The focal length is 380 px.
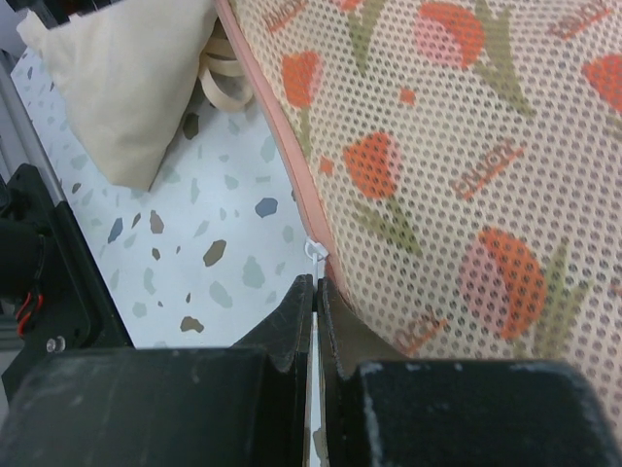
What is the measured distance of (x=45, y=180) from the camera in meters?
0.343

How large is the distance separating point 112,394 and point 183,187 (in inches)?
9.80

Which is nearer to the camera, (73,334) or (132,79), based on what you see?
(132,79)

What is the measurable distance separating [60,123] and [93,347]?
22.0 cm

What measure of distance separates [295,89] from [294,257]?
97 mm

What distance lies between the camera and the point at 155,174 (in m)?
0.276

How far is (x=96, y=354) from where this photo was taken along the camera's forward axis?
0.035 metres

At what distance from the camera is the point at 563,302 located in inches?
4.35

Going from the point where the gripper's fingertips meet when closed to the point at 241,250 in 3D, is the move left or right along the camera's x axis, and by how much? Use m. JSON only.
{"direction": "left", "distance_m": 0.045}

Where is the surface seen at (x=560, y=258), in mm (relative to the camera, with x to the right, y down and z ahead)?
(73, 6, 114)

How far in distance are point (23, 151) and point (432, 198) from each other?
1.380 feet

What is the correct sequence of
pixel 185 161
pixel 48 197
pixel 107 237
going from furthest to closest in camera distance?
pixel 48 197, pixel 107 237, pixel 185 161

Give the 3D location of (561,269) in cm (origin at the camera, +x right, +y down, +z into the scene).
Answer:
(7.3, 0.9, 11.3)

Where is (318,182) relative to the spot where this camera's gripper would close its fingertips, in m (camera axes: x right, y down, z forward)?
(0.001, -0.038, -0.016)

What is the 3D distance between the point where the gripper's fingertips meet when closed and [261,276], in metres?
0.078

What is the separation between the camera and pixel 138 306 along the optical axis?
10.34 inches

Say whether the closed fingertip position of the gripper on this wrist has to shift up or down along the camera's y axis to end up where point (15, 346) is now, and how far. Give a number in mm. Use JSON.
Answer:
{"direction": "down", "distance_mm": 73}

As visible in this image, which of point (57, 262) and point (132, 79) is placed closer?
point (132, 79)

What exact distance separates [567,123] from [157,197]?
24.8 cm

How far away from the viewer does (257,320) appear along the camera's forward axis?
0.216m

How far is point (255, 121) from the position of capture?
0.801 feet

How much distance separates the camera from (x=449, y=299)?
0.382 ft

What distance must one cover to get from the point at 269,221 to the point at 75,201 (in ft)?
0.663

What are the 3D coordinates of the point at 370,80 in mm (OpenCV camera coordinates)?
(19, -57, 137)

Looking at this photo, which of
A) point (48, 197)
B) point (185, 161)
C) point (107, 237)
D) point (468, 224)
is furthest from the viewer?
point (48, 197)

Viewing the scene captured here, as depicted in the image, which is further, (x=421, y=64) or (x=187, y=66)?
(x=187, y=66)

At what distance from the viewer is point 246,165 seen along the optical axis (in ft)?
0.790
